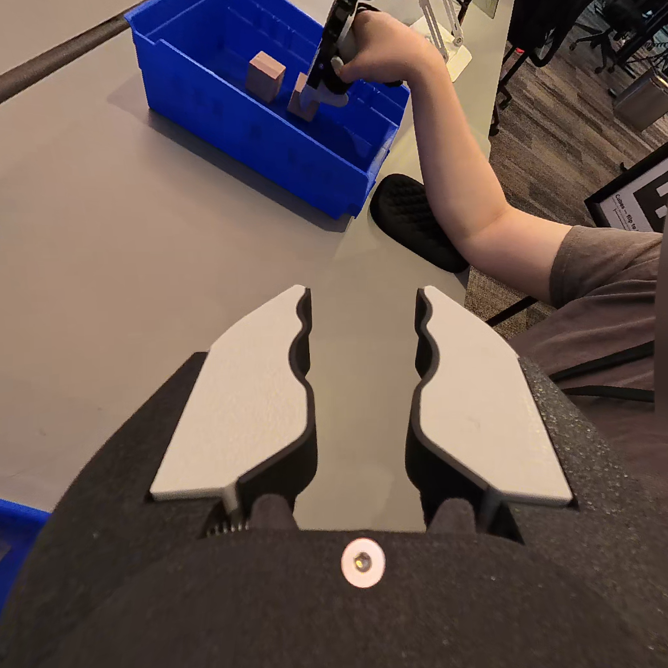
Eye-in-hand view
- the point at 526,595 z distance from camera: 4.7 cm
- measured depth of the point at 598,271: 38.6 cm
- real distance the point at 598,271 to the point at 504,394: 41.8 cm
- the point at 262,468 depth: 6.9 cm
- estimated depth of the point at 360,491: 37.5 cm
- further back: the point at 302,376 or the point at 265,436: the point at 302,376
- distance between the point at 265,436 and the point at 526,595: 4.9 cm
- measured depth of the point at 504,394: 8.0 cm
